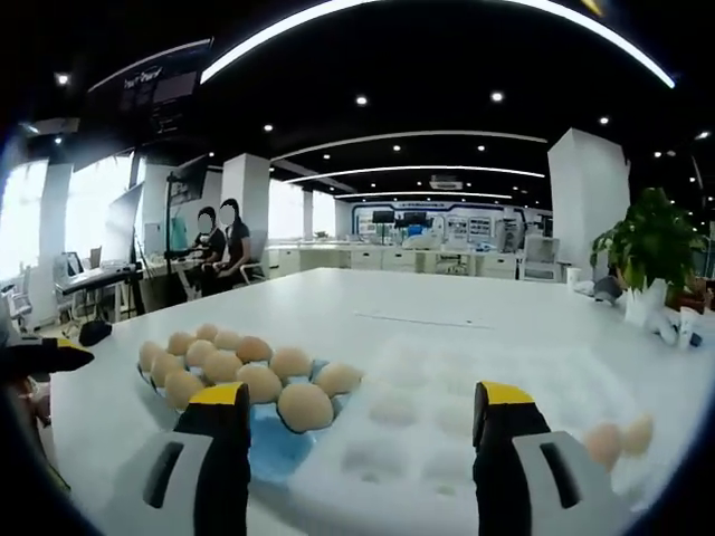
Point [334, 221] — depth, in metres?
Point [334, 221] sits about 5.893 m away.
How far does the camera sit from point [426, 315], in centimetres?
Close to 49.2 cm.
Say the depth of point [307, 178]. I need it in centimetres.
549.3 cm.
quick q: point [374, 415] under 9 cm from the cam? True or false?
False
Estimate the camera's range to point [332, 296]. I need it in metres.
About 0.651 m.
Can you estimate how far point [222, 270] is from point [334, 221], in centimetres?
Somewhere around 410.2 cm.
